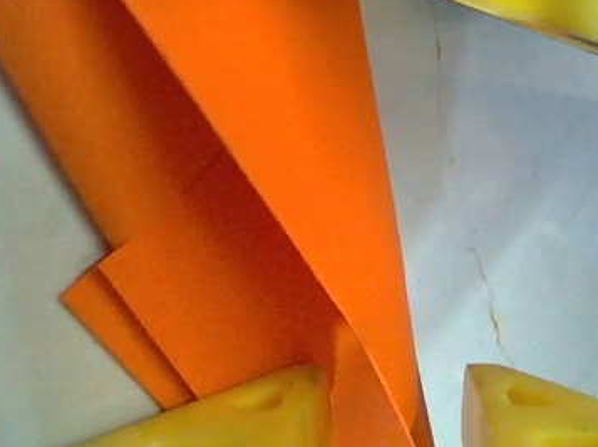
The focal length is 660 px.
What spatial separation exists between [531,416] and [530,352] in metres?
0.122

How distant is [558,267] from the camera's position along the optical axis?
189 millimetres

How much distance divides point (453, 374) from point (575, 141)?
0.076 m

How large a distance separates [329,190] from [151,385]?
32 mm

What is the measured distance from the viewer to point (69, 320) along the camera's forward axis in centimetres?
7.3

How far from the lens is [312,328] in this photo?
0.307 ft

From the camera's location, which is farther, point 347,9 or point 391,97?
point 391,97

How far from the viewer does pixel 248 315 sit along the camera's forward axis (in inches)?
3.48

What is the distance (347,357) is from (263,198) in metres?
0.030

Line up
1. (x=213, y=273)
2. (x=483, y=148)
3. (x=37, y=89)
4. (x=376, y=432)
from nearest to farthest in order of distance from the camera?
(x=37, y=89), (x=213, y=273), (x=376, y=432), (x=483, y=148)

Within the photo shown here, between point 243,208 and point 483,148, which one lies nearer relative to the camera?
point 243,208

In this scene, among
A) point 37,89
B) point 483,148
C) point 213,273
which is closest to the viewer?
point 37,89

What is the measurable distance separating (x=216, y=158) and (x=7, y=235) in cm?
2.4

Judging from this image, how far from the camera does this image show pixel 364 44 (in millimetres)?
88

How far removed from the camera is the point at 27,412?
0.238 feet

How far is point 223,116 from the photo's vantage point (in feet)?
0.243

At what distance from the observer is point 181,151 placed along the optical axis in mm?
76

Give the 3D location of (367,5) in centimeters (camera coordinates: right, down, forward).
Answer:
(1.0, -3.2, 9.5)

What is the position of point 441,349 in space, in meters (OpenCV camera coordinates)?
(0.031, 0.027, 0.143)

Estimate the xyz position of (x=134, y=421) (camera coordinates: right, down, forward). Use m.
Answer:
(-0.019, 0.023, 0.083)

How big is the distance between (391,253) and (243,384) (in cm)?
2.8

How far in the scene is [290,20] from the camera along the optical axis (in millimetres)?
78

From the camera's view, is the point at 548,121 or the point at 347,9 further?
the point at 548,121
